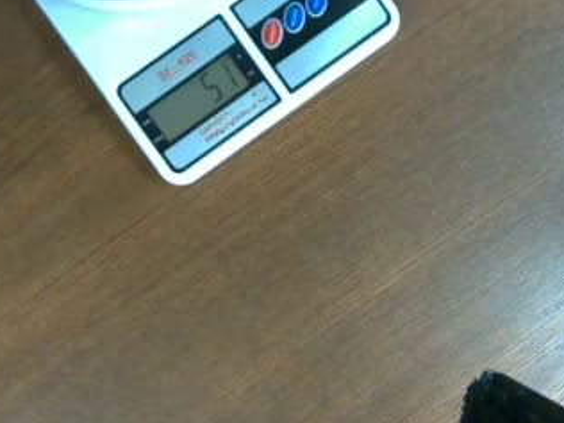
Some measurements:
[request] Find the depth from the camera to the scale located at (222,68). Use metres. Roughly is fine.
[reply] I'd say 0.30 m.
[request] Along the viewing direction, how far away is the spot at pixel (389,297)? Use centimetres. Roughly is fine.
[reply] The camera is 32 cm from the spot at pixel (389,297).
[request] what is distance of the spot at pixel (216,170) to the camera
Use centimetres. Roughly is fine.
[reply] Its depth is about 32 cm.
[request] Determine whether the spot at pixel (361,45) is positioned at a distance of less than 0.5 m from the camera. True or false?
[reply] True
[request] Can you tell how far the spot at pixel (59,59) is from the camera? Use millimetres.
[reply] Maybe 311 mm.
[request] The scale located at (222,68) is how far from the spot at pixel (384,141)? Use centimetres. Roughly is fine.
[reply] They're about 10 cm apart.
